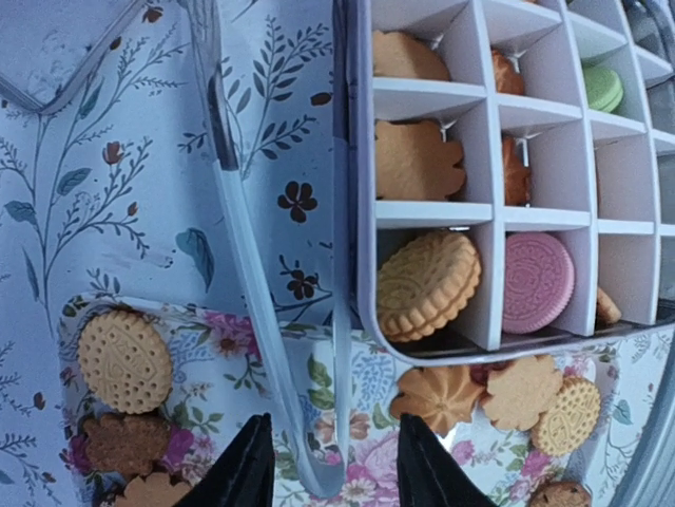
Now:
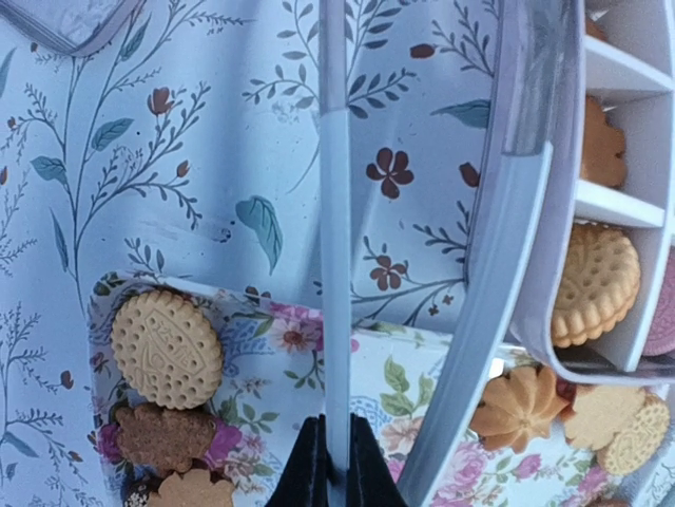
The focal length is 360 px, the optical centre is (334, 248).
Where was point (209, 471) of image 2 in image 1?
[169, 475]
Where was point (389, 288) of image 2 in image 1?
[304, 297]
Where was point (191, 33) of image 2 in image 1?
[136, 95]
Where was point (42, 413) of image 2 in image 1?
[17, 437]
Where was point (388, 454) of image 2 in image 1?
[324, 446]
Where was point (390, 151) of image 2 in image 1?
[297, 184]
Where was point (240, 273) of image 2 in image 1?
[183, 292]
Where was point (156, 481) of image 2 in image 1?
[122, 487]
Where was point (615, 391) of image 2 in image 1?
[528, 372]
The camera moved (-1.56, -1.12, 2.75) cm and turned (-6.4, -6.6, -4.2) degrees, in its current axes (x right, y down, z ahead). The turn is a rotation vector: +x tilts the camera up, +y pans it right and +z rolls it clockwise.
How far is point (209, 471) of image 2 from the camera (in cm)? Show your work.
Match in image 1: (169, 475)
Lens distortion: too large to triangulate
Depth by eye ≈ 13.6 cm
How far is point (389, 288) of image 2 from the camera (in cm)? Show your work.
Match in image 1: (304, 297)
Lens distortion: small
Corrected for the turn = (304, 297) rotated by (6.4, 6.6, 4.2) degrees = (344, 256)
Parallax in x = 344 - 389 = -45 px
Pixels from centre = 344 - 334 = 10 px
Depth = (focal length * move right - pixels from centre * move ahead) / parallax = (360 * (-1.56) - 10 * 2.75) / (-45) = (-561.6 - 27.5) / (-45) = -589.1 / (-45) = 13.1 cm
